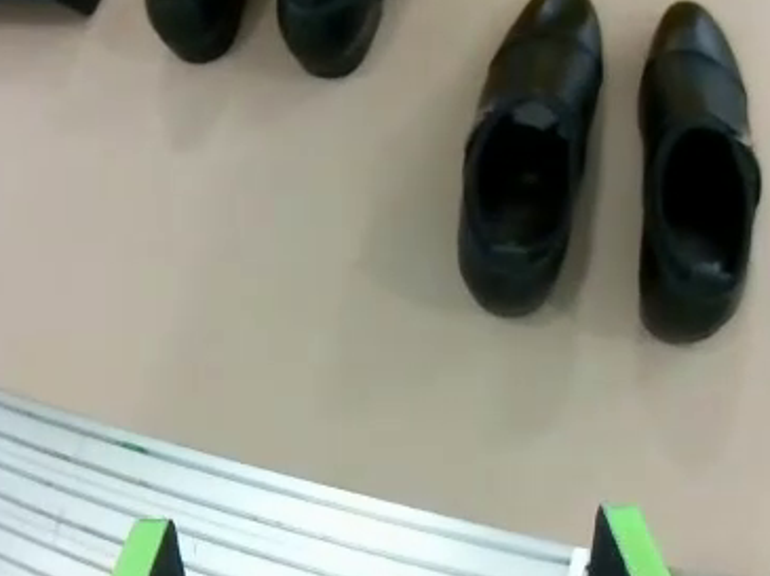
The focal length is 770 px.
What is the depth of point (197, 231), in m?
0.595
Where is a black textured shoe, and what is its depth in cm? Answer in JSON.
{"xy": [541, 89], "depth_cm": 48.4}
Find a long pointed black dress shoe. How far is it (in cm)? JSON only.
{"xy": [701, 169], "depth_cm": 47.9}
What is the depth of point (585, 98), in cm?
50.3
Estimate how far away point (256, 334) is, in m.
0.565
